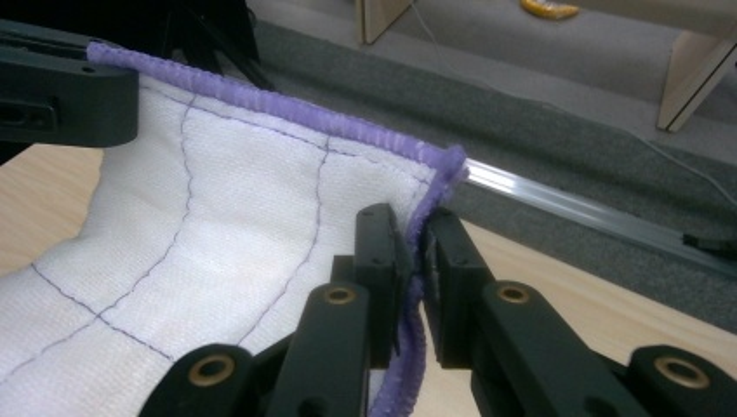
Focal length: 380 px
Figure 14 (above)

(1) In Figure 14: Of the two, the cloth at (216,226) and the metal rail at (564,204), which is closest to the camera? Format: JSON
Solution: {"result": "cloth"}
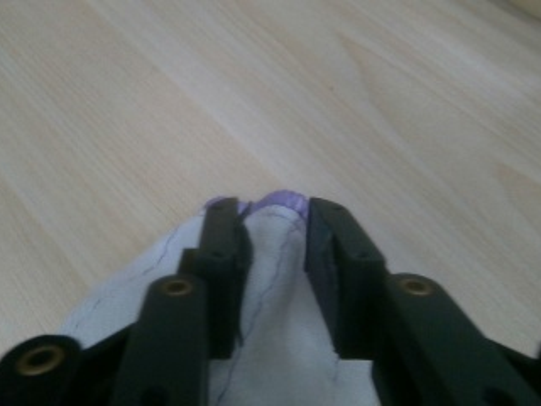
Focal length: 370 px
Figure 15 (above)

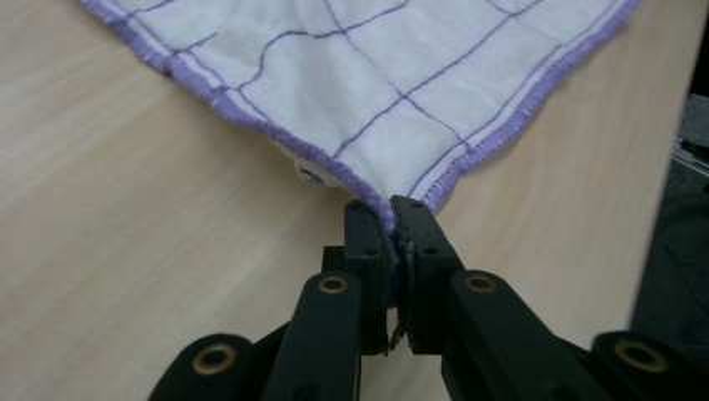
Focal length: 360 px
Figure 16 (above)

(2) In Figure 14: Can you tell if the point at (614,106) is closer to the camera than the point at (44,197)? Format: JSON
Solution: {"result": false}
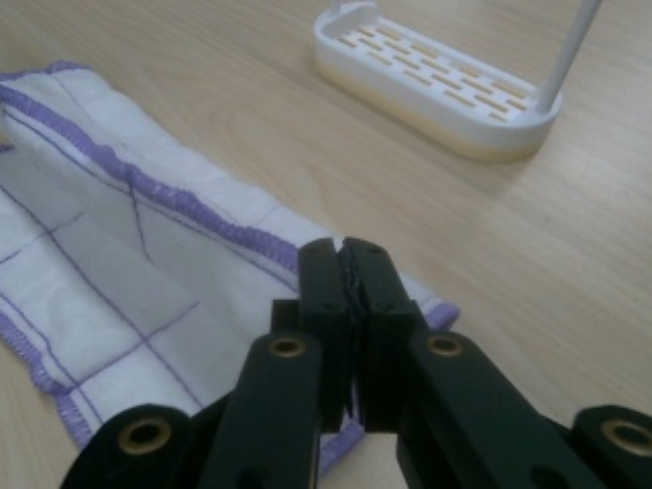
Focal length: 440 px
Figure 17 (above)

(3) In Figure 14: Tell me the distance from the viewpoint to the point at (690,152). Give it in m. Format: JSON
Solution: {"result_m": 1.215}
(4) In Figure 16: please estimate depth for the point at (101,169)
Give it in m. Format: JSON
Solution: {"result_m": 0.127}
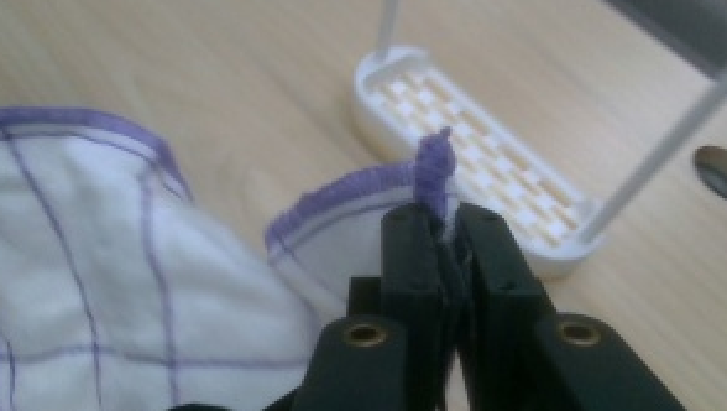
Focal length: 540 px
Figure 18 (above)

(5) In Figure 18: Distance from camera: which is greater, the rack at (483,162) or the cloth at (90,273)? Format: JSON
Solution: {"result": "rack"}
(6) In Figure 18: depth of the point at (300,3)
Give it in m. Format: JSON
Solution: {"result_m": 0.375}
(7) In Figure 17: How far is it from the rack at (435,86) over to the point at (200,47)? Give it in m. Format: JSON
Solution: {"result_m": 0.177}
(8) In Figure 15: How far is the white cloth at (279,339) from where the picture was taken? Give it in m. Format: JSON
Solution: {"result_m": 0.103}
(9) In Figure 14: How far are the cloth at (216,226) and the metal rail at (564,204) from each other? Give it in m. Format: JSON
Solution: {"result_m": 1.163}
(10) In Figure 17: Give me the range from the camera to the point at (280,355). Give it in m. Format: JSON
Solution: {"result_m": 0.068}
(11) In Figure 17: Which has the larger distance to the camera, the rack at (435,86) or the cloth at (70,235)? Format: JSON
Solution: {"result": "rack"}
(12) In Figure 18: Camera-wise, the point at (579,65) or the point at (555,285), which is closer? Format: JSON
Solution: {"result": "point at (555,285)"}
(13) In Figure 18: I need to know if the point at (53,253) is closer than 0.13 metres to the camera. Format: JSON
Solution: {"result": false}
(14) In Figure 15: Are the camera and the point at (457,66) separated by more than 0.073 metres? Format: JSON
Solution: {"result": true}
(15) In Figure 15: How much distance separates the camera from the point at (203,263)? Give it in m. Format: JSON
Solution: {"result_m": 0.073}
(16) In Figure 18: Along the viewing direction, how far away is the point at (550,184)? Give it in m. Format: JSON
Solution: {"result_m": 0.301}
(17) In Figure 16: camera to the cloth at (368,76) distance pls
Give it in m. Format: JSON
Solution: {"result_m": 0.168}
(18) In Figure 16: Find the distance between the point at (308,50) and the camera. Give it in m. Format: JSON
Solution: {"result_m": 0.164}
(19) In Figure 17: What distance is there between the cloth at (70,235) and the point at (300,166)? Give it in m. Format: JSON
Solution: {"result_m": 0.129}
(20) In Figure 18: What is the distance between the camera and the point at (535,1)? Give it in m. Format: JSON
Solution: {"result_m": 0.426}
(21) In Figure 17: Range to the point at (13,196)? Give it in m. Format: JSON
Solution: {"result_m": 0.235}
